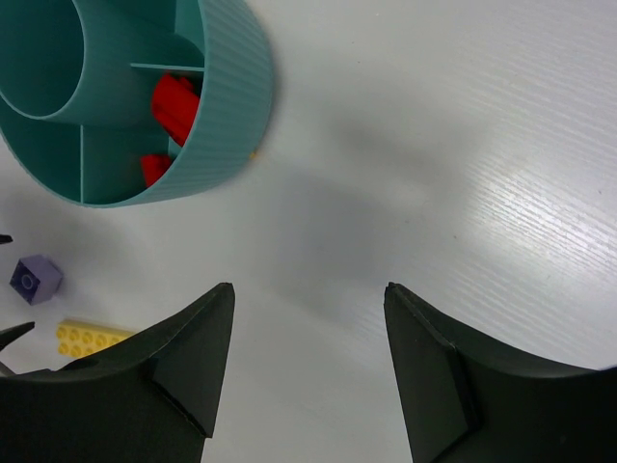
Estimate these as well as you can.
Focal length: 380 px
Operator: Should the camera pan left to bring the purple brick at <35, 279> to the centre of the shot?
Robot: yes
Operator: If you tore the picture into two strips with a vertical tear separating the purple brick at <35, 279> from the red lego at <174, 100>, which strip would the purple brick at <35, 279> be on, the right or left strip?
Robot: left
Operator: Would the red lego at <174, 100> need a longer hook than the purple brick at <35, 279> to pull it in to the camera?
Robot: no
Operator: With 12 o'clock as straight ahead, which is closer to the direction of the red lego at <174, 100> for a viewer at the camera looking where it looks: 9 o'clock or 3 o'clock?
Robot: 9 o'clock
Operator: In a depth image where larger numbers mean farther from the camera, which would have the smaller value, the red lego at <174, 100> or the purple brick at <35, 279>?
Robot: the red lego
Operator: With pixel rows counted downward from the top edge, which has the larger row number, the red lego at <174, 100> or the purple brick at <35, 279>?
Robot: the purple brick
